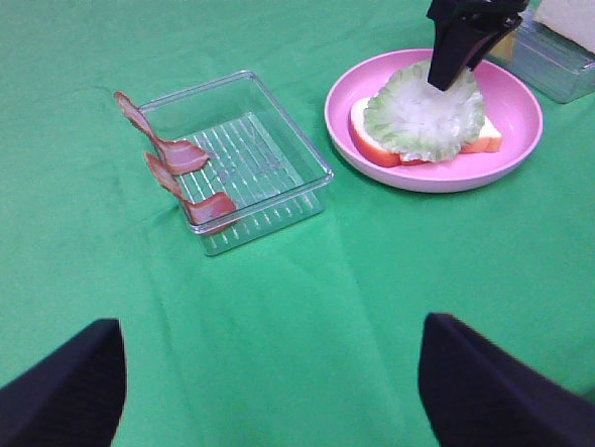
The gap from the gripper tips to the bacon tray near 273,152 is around 41.7 cm.
